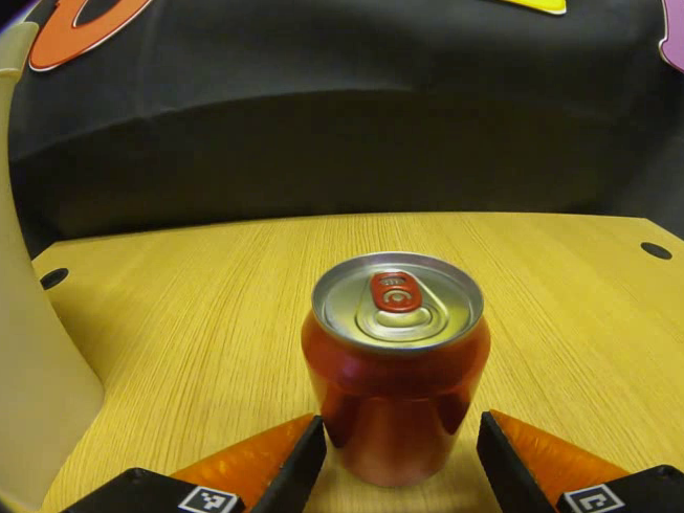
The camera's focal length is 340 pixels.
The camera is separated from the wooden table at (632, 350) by 18 centimetres.
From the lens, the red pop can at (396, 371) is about 8 centimetres away.
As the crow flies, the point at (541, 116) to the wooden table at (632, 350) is 34 centimetres.
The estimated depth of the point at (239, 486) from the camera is 8 centimetres.
